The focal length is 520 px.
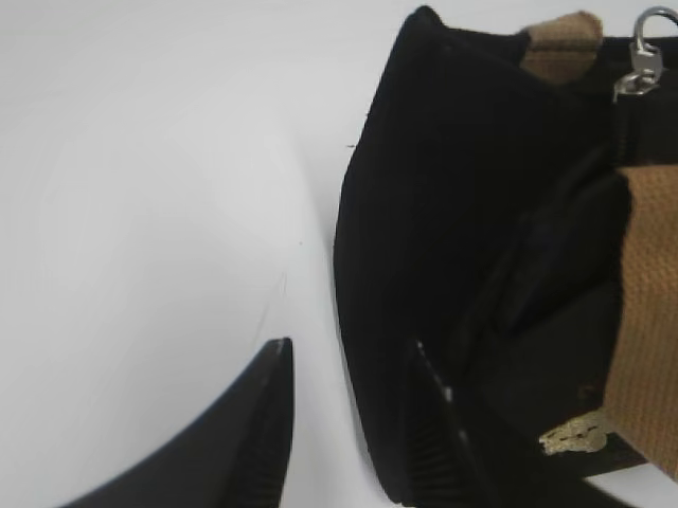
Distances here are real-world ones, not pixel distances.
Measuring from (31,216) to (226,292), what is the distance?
124mm

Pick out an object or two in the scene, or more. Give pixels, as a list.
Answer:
- ring (653, 37)

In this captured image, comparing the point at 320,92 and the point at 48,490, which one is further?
the point at 320,92

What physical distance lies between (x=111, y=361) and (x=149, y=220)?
0.080 metres

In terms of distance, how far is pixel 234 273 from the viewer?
0.266 meters

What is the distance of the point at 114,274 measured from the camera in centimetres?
26.8

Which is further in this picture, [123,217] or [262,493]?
[123,217]

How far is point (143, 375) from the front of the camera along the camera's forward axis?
0.238 meters

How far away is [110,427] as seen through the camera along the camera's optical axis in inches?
8.91

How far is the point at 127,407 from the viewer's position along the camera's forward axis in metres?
0.230

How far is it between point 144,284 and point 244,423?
0.662 feet

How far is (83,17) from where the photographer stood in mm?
393

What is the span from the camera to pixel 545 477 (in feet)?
0.225

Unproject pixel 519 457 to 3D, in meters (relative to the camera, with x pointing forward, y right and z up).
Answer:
(0.073, 0.025, -0.031)

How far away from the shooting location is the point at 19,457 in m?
0.220

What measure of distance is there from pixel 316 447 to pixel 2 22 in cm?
39.1

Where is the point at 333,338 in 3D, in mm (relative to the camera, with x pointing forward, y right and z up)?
(246, -4, -47)

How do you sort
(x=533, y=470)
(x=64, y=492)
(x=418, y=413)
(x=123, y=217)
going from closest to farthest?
(x=533, y=470), (x=418, y=413), (x=64, y=492), (x=123, y=217)
